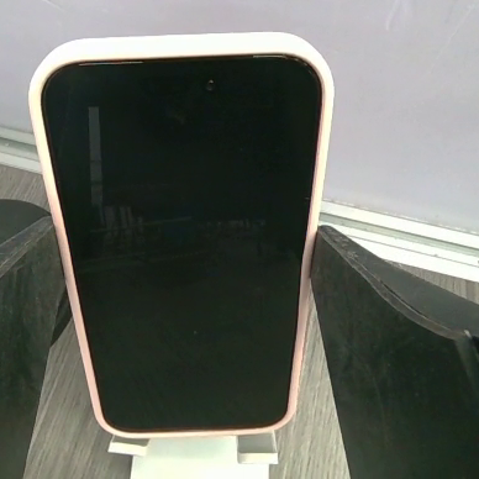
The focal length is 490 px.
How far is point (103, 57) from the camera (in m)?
0.112
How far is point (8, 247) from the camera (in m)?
0.123
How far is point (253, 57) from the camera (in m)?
0.113
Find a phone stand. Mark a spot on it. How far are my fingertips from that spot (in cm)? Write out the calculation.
Where the fingertips would meet: at (186, 240), depth: about 14.9 cm
Phone stand: at (222, 457), depth: about 23.1 cm
Ahead = object depth - fingertip depth = 23.1 - 14.9 = 8.2 cm
Right of the fingertips: about 1.6 cm
Down from the fingertips: about 11.4 cm
Total distance = sqrt(ahead^2 + right^2 + down^2) = sqrt(8.2^2 + 1.6^2 + 11.4^2) = 14.1 cm
